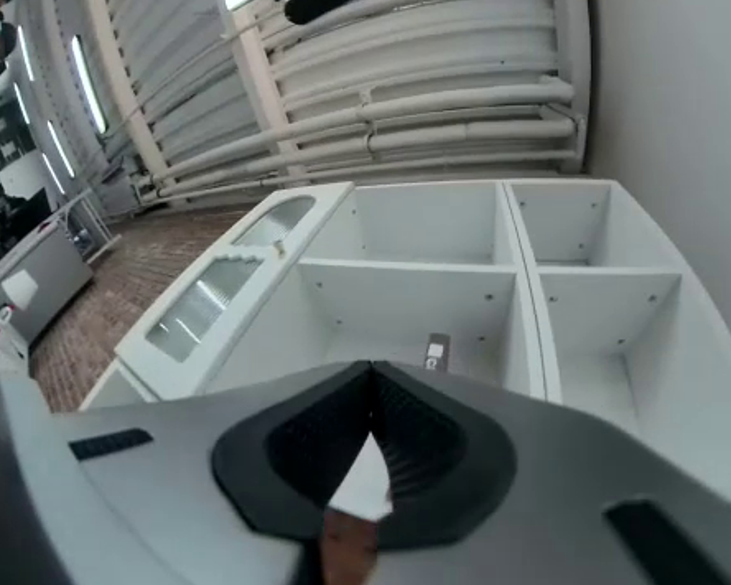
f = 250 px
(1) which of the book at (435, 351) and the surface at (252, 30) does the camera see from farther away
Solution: The surface at (252, 30)
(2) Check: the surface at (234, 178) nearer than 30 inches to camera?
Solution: No
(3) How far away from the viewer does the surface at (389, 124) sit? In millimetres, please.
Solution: 1083 millimetres
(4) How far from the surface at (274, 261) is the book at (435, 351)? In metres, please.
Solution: 0.330 metres
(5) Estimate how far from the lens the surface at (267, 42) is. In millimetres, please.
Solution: 1072 millimetres
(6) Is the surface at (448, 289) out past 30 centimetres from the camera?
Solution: Yes
